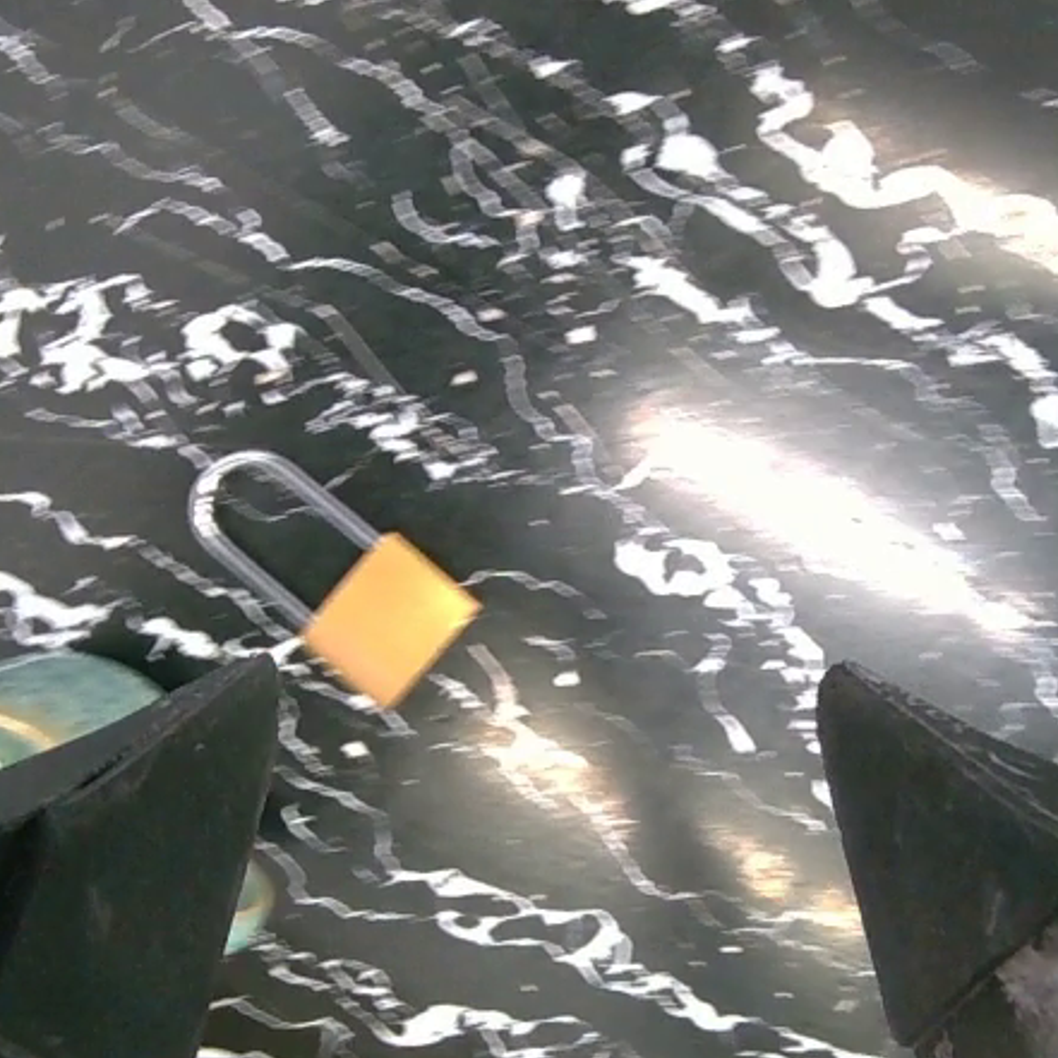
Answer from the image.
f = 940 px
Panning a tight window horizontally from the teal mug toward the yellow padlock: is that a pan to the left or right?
right

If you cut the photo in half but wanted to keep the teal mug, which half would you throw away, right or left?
right

